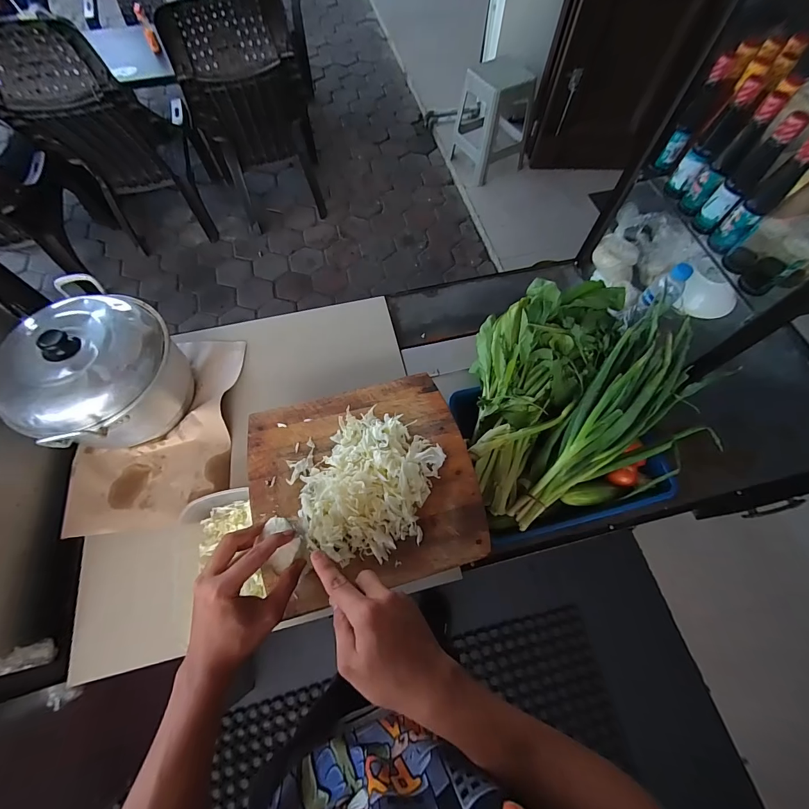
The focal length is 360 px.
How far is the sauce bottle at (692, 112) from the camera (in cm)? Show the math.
Endpoints: (733, 51), (657, 174)
Physical size ≈ 21.8 cm
Size in the image = √((733 − 657)² + (174 − 51)²) = 145 px
Depth = focal length × physical size ÷ size in the image = 360 × 21.8 ÷ 145 = 54.1 cm
